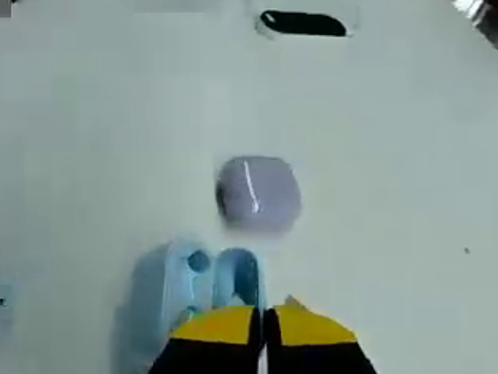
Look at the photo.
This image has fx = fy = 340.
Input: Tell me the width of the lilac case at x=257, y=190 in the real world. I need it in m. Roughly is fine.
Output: That'd be about 0.05 metres.
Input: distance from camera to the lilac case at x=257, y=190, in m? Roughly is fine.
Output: It's roughly 0.20 metres from the lens.
